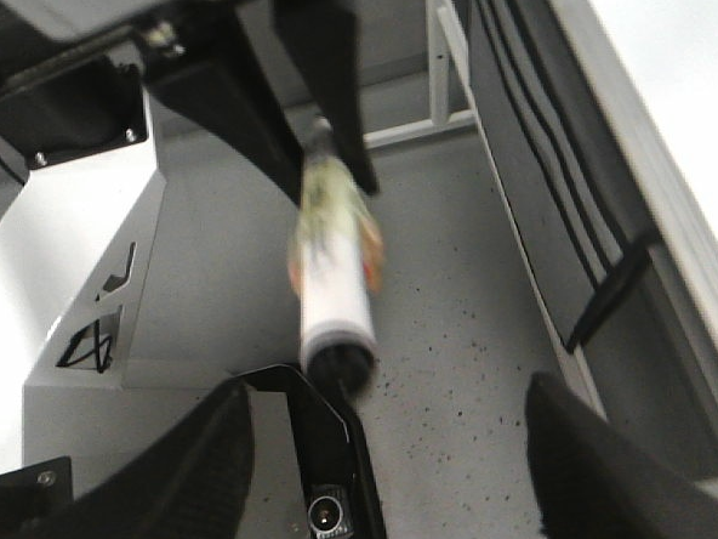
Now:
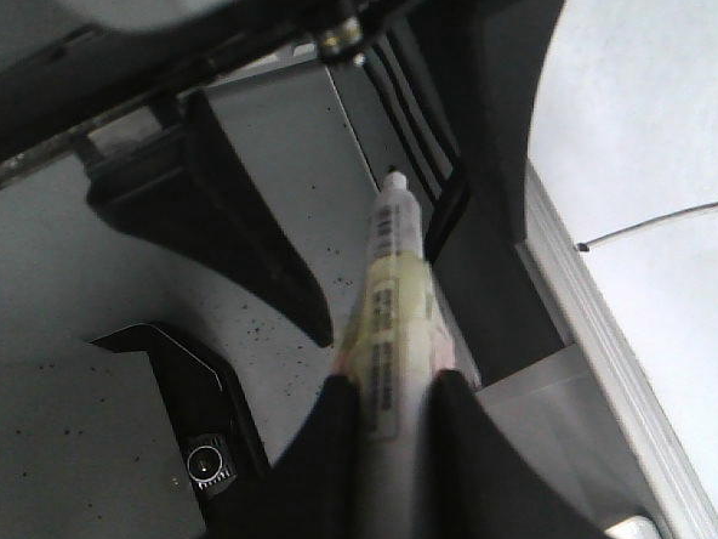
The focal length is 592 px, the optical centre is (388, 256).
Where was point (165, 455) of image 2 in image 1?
[290, 500]
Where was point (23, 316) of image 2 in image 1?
[183, 343]
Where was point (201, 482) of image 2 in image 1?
[320, 533]
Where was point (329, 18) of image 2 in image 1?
moved
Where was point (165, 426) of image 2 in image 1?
[294, 470]
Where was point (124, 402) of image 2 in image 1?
[261, 440]
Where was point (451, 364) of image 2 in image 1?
moved
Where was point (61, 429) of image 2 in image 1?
hidden
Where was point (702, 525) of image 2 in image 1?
out of view
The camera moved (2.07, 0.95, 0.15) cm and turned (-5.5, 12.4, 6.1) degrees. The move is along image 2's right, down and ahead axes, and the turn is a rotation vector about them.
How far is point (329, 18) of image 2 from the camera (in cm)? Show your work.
Match in image 1: it moved, so can't triangulate
Depth ≈ 10.9 cm
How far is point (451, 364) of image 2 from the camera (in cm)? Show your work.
Match in image 1: it moved, so can't triangulate
Depth ≈ 12.6 cm
